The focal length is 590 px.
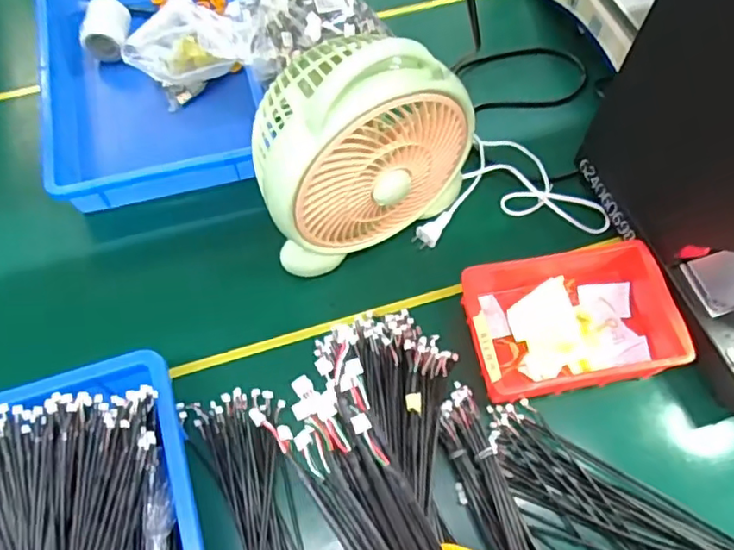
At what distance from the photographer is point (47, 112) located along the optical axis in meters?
0.66

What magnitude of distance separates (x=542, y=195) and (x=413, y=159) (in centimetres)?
21.0

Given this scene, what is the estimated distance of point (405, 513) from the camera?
8.18 inches

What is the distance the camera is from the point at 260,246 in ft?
2.29

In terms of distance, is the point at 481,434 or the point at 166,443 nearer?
the point at 166,443

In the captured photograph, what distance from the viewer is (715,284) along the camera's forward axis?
59.3 cm

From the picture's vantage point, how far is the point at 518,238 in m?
0.68

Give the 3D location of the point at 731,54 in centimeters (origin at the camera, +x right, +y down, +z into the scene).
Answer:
(26.8, -16.2, 42.5)

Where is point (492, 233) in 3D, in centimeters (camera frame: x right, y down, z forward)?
(14.4, -4.8, 67.3)

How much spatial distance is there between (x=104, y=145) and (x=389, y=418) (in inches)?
19.29

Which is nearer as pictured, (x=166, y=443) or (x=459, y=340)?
(x=166, y=443)

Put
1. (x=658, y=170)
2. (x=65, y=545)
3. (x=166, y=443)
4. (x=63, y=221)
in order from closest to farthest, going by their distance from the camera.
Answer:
(x=65, y=545)
(x=166, y=443)
(x=658, y=170)
(x=63, y=221)

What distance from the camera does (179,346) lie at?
72.4 cm

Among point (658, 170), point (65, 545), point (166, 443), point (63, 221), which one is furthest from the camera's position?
point (63, 221)

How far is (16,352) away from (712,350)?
2.334 ft

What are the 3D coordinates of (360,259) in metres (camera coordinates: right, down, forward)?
(-0.007, -0.019, 0.679)

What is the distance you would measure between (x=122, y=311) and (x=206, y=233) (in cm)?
13.5

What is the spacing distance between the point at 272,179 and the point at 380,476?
0.35m

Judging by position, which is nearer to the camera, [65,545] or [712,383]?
[65,545]

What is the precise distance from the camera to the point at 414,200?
592 millimetres

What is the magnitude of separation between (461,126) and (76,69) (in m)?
0.53

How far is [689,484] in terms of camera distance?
2.041ft

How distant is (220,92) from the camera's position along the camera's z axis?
74.6 cm
